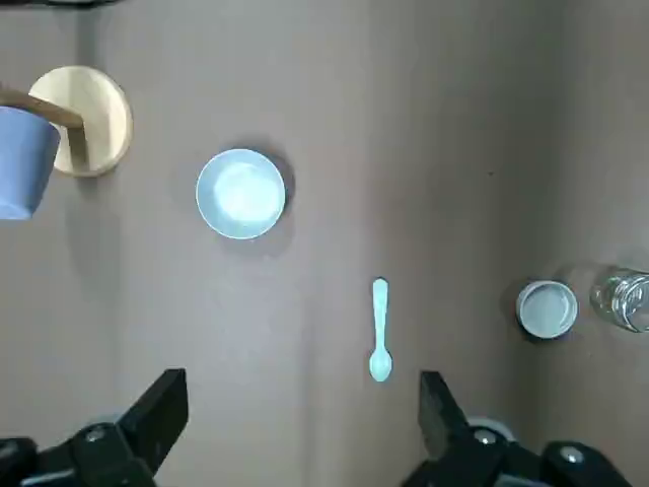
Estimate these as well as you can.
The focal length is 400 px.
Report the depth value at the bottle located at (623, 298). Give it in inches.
around 20.8 inches
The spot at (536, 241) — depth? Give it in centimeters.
around 58.1 centimeters
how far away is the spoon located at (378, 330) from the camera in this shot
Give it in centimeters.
around 59.4 centimeters
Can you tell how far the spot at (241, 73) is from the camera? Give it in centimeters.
around 55.0 centimeters
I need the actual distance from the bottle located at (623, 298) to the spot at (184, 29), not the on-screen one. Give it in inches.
around 27.8 inches
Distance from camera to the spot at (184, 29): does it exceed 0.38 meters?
yes
